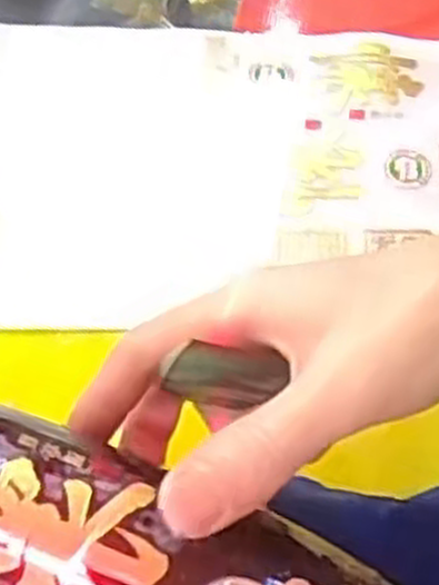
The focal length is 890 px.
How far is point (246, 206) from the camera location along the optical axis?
0.449m

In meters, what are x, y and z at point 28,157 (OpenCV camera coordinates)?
(-0.099, -0.071, 0.475)

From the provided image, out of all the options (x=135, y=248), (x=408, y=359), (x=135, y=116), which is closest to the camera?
(x=408, y=359)

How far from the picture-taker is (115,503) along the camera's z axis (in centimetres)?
25.6

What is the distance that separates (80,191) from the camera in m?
0.459

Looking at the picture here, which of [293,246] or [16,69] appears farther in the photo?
[16,69]

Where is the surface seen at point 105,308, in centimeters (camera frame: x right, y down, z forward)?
(-5.2, 0.6, 42.8)

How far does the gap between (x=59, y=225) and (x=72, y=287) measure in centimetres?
3.5

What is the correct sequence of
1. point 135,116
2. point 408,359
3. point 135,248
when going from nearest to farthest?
1. point 408,359
2. point 135,248
3. point 135,116

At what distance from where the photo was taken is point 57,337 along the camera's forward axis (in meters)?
0.425

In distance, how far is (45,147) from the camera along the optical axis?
0.478 m

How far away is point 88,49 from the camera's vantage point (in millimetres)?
521

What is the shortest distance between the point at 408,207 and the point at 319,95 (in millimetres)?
89

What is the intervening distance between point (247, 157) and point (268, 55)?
8.2 centimetres

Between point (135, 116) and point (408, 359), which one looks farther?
point (135, 116)

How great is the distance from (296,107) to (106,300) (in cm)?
15.0

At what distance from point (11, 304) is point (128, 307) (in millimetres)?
53

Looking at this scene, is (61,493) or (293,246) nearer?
(61,493)

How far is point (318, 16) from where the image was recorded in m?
0.527

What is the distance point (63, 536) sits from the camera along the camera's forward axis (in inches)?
9.77

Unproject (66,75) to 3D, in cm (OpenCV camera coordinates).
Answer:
(-8.6, -12.3, 50.6)

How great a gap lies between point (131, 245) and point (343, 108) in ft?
0.465

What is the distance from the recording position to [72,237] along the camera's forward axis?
1.461ft
